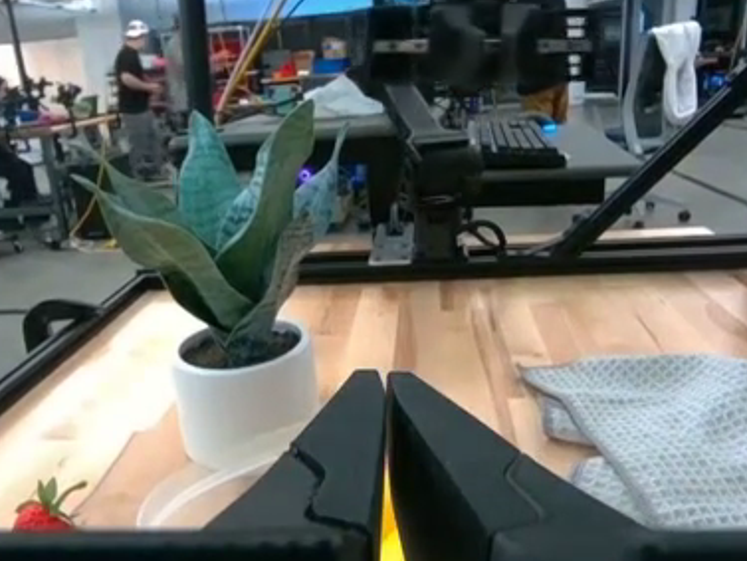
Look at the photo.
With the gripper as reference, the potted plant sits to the left.
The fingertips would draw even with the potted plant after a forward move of 29.2 cm.
